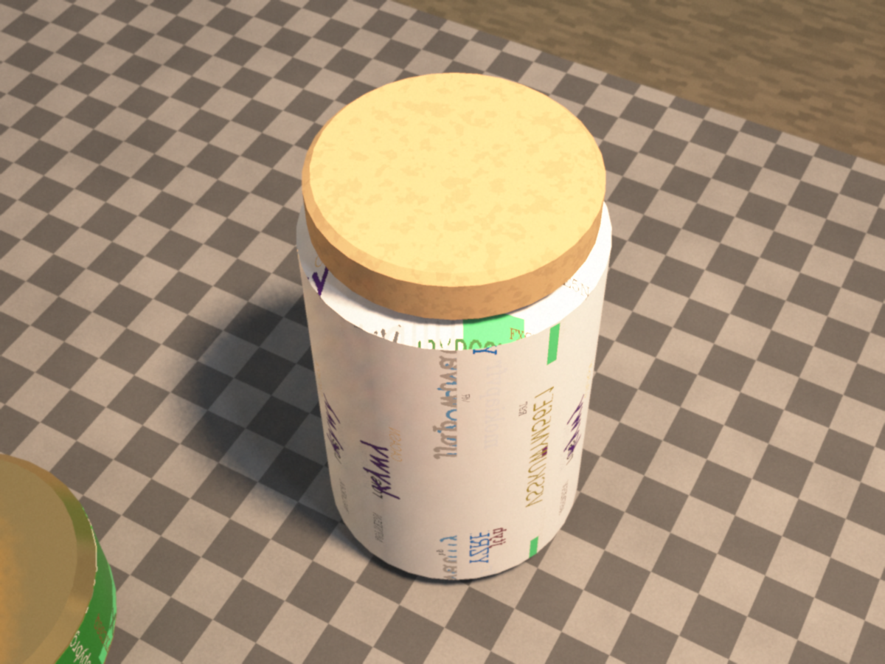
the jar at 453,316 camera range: 27 cm.
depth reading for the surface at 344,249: 27 cm.
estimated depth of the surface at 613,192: 47 cm.
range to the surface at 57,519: 34 cm.
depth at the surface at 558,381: 30 cm.
